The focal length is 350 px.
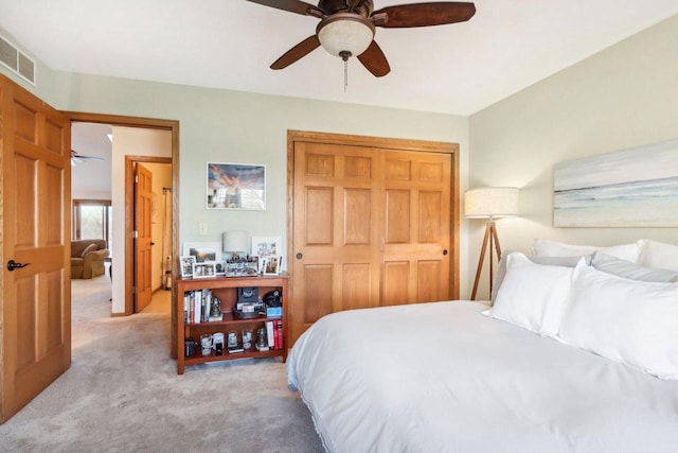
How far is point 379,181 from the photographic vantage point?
11.6ft

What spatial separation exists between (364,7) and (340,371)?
1595mm

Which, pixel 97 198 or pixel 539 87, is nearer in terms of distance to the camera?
pixel 539 87

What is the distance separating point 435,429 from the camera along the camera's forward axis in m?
0.94

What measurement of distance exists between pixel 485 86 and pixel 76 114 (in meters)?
3.38

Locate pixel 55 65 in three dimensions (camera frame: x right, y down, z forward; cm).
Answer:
(-216, -123, 265)

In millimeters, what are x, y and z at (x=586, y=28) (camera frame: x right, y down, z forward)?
(1503, -1204, 2113)

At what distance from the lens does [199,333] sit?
3014mm

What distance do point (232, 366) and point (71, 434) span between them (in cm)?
110

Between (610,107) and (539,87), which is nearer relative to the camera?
(610,107)

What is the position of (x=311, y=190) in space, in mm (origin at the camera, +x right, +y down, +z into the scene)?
(-261, -349, 3365)

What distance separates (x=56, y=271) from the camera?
2.55 m

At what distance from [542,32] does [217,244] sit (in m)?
2.86

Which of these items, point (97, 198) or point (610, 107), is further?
point (97, 198)

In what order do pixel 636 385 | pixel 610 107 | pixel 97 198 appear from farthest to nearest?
1. pixel 97 198
2. pixel 610 107
3. pixel 636 385

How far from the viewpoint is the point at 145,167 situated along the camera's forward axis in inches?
203

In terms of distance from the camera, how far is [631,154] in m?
2.19

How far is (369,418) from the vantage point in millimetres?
1144

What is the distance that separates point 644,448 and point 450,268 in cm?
295

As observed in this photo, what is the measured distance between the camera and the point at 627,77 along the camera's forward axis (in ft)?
7.32

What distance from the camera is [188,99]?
3014 mm

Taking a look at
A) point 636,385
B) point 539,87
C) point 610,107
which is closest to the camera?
point 636,385

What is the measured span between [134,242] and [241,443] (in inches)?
134
